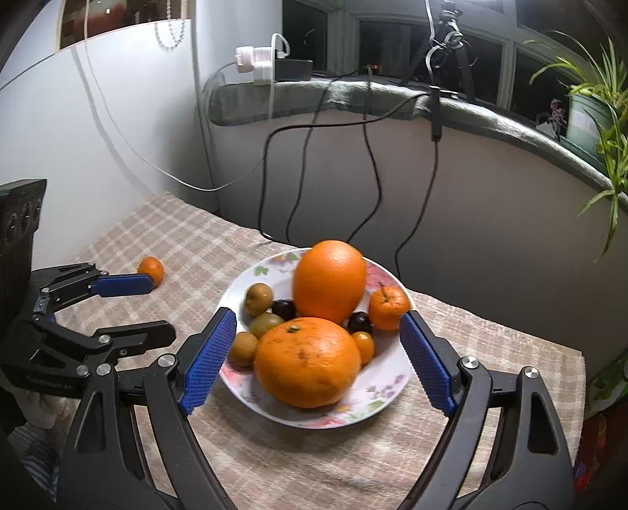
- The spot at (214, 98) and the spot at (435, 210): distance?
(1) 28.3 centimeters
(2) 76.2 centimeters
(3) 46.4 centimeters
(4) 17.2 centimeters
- (3) 46.4 centimeters
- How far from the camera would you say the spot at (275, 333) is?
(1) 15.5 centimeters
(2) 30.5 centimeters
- (1) 15.5 centimeters
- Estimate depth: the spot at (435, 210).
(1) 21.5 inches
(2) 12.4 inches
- (2) 12.4 inches
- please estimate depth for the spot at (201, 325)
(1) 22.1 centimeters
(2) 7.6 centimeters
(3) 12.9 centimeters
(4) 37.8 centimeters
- (1) 22.1 centimeters
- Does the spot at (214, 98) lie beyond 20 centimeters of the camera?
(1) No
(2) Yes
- (2) Yes
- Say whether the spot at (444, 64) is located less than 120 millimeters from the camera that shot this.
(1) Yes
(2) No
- (2) No
